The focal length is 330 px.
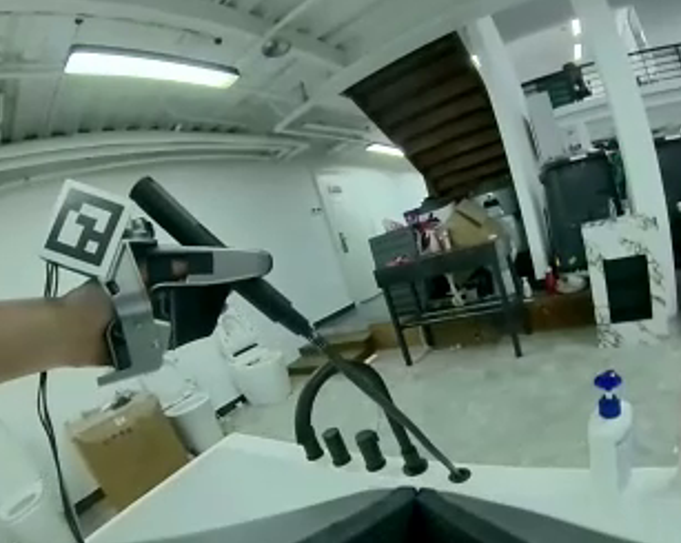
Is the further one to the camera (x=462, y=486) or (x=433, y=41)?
(x=433, y=41)

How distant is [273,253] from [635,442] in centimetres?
380.2

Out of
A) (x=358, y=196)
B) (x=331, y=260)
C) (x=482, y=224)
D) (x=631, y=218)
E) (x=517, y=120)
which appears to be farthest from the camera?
(x=358, y=196)

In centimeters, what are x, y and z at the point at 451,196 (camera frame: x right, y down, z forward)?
(153.0, -110.8, 459.0)

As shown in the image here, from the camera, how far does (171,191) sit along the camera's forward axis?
3285 millimetres

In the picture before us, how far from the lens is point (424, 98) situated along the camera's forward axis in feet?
11.330

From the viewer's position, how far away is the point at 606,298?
164.8cm

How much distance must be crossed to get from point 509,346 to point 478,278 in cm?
79.1

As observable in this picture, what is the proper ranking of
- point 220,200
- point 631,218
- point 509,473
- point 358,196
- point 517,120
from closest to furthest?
point 509,473 → point 631,218 → point 517,120 → point 220,200 → point 358,196

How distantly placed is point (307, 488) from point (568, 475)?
56.3cm

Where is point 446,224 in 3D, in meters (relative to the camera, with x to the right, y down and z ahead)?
(0.865, -0.405, 2.697)

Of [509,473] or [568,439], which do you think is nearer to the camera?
[509,473]

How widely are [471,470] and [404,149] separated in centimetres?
413.9

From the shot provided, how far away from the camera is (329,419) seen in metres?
2.219

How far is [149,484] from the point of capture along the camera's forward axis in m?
1.775

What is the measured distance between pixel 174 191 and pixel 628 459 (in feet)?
12.374

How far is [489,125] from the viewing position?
3.546 m

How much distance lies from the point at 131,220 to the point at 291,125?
3840 millimetres

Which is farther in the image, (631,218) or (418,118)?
(418,118)

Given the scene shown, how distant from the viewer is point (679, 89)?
183.07 inches

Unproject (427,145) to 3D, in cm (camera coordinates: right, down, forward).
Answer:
(100.2, -157.4, 397.4)

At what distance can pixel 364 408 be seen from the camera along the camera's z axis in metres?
2.178

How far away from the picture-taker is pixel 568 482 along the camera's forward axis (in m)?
0.382
